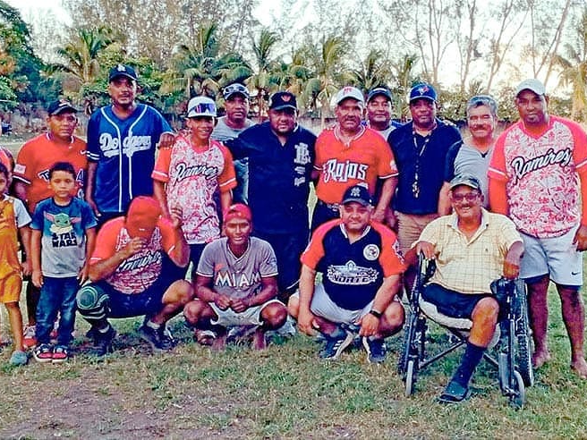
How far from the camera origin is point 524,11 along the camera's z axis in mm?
41548

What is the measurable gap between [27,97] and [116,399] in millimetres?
43819

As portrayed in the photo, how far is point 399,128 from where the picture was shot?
5.65 m

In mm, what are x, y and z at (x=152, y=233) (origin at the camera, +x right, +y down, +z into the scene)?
(-1048, 103, 5398)

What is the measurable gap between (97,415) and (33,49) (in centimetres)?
5226

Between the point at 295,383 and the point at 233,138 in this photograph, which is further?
the point at 233,138

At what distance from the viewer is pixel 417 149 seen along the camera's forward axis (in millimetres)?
5467

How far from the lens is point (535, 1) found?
4122cm

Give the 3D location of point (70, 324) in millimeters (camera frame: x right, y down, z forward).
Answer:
(-1659, 775, 5378)

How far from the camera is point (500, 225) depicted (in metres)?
4.72

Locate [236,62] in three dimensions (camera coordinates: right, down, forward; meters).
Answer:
(-3.25, -9.03, 41.67)

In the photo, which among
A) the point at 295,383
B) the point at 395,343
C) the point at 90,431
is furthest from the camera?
the point at 395,343

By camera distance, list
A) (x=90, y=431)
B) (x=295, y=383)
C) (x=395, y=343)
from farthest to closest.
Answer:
(x=395, y=343) > (x=295, y=383) > (x=90, y=431)

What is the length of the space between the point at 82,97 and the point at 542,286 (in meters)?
37.8

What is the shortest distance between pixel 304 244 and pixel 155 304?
4.22 ft

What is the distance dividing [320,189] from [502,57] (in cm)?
3887

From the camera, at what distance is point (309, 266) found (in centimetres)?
533

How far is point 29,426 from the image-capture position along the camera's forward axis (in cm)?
414

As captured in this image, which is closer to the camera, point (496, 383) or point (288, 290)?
point (496, 383)

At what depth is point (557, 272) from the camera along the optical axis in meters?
4.90

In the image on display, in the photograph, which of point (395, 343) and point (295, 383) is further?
point (395, 343)

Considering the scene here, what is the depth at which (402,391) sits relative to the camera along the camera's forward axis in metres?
4.71

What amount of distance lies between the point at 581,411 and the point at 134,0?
50934 millimetres
